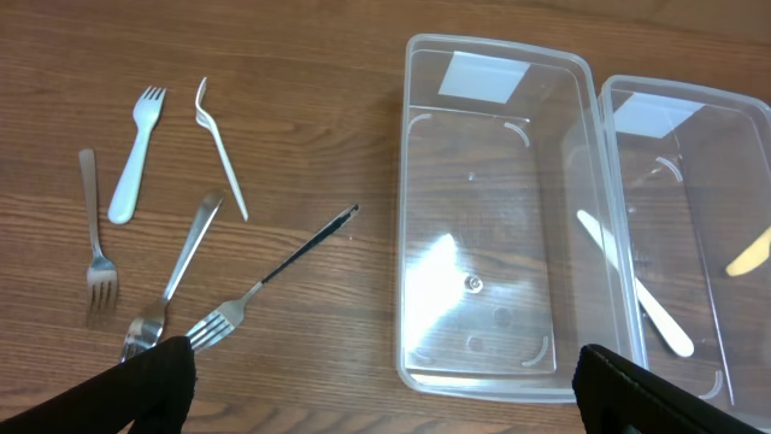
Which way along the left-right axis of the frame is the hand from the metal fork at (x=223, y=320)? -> Right
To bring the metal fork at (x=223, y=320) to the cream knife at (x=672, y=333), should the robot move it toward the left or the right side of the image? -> Right
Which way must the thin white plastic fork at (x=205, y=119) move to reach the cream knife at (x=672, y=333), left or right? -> Right
